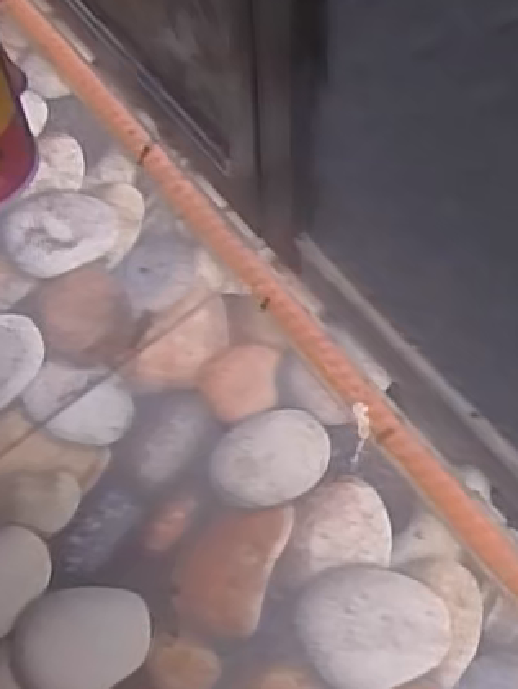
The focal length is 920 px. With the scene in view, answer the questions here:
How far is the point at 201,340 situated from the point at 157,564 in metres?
0.168

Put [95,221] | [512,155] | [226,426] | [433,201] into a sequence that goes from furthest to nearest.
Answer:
[95,221] → [226,426] → [433,201] → [512,155]

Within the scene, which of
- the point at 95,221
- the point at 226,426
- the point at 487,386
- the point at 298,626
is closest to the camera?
the point at 487,386

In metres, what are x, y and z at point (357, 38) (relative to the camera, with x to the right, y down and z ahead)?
(0.047, -0.146, 0.440)

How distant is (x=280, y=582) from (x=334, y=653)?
58mm

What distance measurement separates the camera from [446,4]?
0.371 meters

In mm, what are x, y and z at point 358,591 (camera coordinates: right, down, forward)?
(65, 160, 593)

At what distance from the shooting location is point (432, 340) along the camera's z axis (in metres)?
0.561

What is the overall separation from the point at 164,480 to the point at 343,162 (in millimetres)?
263

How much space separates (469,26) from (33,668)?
481 millimetres

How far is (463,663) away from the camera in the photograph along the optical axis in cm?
56.4

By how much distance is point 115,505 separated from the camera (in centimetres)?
65.2

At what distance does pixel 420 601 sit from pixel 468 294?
21.0cm

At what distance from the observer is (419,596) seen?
1.918 feet

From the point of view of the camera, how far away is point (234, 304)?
0.701 m

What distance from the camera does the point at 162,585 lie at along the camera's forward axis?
2.032 ft

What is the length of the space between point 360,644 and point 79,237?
394mm

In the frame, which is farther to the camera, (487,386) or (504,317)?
(487,386)

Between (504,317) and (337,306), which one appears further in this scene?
(337,306)

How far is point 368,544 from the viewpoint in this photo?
60.6 cm

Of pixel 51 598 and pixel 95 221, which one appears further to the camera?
pixel 95 221

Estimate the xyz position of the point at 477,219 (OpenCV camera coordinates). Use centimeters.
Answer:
(10.6, -6.0, 44.5)

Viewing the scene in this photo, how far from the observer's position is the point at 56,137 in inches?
31.64
